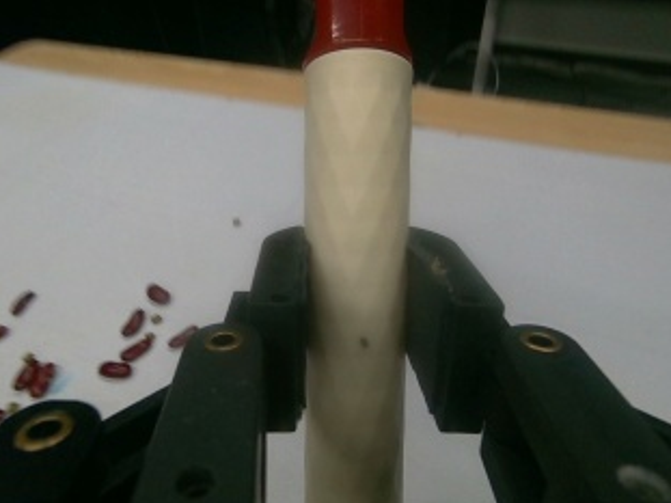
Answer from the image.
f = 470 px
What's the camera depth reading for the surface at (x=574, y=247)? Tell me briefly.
That's 10.3 inches.
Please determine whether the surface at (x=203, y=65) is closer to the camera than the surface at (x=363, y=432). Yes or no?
No
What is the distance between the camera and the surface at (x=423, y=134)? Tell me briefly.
That's 13.7 inches.
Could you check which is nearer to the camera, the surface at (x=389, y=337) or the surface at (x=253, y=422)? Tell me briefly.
The surface at (x=253, y=422), it seems.
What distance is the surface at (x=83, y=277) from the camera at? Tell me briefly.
Looks like 10.4 inches.
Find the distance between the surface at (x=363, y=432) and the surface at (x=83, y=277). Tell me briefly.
Approximately 9.1 inches.
